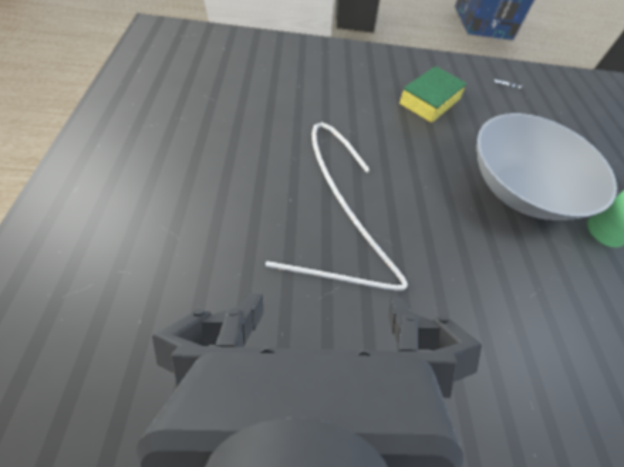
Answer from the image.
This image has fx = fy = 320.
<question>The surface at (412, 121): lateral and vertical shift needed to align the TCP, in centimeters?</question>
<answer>11.2 centimetres right, then 11.5 centimetres up</answer>
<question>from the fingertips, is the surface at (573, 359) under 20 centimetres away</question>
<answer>No</answer>
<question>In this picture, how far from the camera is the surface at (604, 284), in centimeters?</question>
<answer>39.1 centimetres</answer>
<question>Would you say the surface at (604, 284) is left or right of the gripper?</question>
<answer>Right</answer>
